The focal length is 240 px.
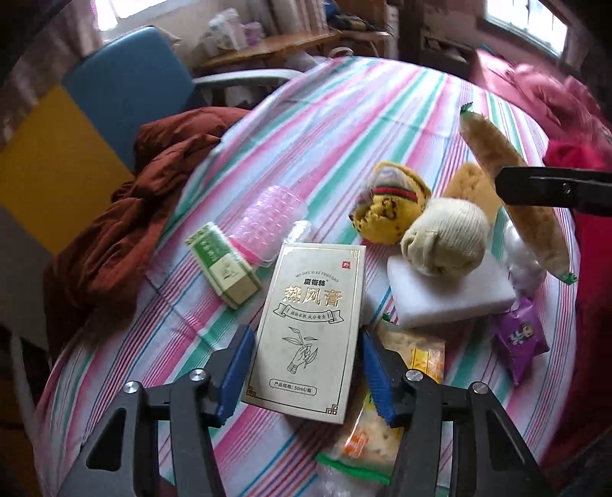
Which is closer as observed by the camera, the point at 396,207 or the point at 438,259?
the point at 438,259

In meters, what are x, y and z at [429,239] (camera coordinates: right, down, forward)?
(0.074, -0.017, 0.125)

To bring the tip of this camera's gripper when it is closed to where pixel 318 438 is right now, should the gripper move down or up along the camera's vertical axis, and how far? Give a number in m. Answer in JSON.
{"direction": "down", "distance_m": 0.082}

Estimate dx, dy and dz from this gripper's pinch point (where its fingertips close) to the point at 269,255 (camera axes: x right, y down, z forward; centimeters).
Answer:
(-2.7, -4.5, 5.3)

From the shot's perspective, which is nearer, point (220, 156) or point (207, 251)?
point (207, 251)

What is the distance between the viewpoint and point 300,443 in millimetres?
130

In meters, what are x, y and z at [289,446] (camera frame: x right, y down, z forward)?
(-0.010, 0.125, 0.130)

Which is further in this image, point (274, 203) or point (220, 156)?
point (220, 156)

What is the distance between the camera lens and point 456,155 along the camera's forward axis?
0.756 ft

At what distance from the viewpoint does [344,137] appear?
0.265 m

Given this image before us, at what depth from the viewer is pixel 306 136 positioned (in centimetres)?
27.6

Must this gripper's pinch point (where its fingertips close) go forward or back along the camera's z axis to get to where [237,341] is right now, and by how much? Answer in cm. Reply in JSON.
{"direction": "back", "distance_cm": 2.9}

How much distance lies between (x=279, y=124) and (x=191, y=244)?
23.2 cm

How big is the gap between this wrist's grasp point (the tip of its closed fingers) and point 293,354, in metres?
0.023

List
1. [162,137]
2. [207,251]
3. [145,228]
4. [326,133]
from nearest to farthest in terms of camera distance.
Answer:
[207,251] → [145,228] → [326,133] → [162,137]

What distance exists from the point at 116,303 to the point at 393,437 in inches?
9.97

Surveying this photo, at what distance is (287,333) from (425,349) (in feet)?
0.292

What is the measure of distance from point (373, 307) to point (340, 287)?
6.0 centimetres

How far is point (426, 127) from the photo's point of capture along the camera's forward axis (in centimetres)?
26.1

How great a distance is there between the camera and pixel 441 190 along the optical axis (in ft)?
0.686

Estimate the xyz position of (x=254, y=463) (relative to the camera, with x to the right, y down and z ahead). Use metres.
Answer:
(-0.037, 0.144, 0.125)

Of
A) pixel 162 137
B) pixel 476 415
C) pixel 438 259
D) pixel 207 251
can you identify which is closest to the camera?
pixel 476 415

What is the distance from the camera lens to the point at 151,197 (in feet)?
0.727

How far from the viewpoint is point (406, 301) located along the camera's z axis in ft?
0.449

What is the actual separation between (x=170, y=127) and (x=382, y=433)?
581 millimetres

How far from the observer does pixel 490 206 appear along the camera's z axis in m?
0.156

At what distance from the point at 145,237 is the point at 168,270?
46mm
